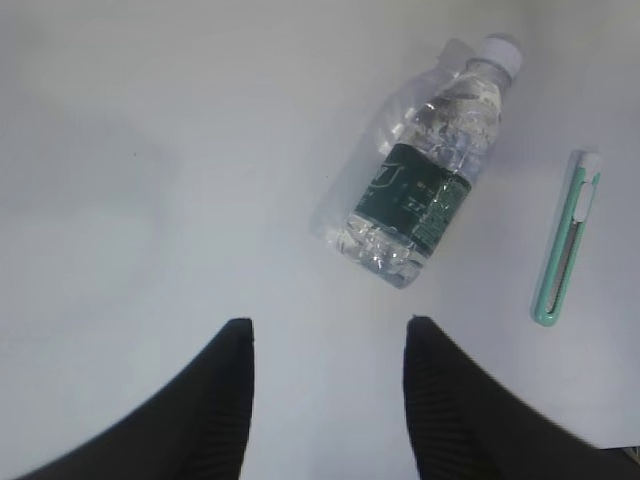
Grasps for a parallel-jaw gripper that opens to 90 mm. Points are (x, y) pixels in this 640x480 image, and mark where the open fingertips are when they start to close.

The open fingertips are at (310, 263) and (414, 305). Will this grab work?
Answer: No

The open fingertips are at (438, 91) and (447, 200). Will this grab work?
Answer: No

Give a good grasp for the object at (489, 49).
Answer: [[387, 126], [487, 187]]

